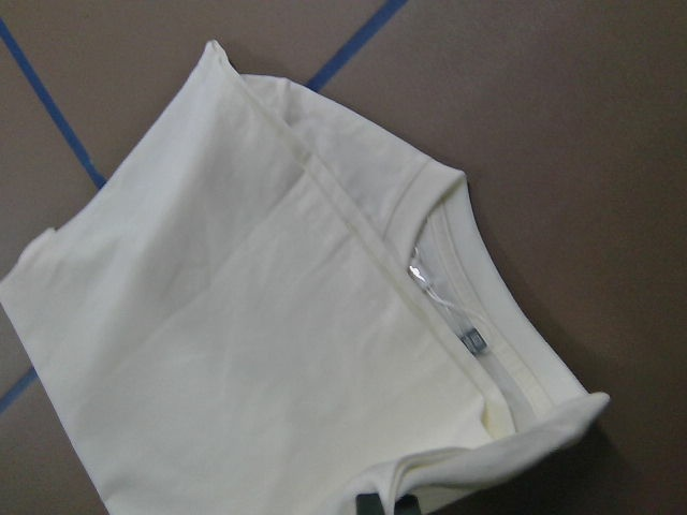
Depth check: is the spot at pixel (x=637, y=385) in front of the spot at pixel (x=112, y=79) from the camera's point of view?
Yes.

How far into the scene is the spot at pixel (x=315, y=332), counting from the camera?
0.324 metres.

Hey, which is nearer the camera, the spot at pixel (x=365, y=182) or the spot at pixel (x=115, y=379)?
The spot at pixel (x=365, y=182).

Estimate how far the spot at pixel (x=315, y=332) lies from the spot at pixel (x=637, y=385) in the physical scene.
0.186 metres.

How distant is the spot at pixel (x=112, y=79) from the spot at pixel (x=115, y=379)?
0.234 metres.

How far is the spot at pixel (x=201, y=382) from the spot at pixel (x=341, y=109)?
0.213 metres.

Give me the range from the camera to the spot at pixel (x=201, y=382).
0.355 metres.

